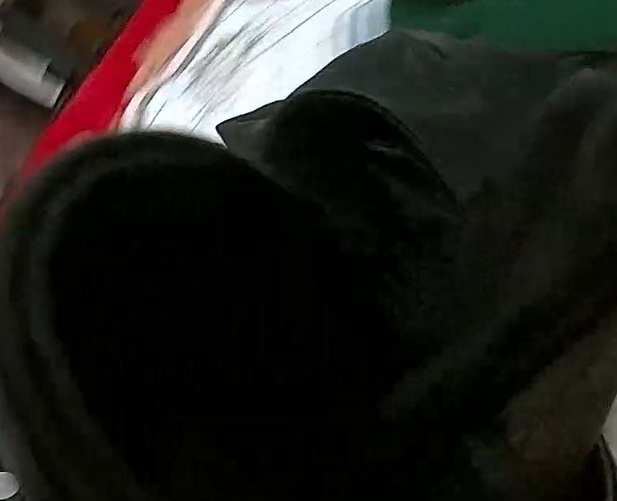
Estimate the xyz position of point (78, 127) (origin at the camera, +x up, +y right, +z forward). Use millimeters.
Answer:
(179, -336, 654)

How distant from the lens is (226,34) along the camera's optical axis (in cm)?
53.4

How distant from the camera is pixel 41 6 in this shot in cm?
140.8

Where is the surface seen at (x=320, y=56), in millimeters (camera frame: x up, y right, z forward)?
(170, 13, 412)

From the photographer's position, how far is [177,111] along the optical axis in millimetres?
499

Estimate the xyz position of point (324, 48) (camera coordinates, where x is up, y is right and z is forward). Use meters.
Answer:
(0.179, 0.017, 0.415)

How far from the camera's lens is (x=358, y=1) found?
1.398ft

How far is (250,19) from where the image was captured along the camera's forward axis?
0.520 meters

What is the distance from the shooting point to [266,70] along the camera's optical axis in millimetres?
448

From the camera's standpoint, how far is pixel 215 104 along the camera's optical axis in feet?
1.534

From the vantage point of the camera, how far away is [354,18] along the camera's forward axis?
1.357 ft

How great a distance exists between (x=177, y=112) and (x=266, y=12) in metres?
0.153

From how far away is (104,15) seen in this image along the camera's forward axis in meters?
1.881
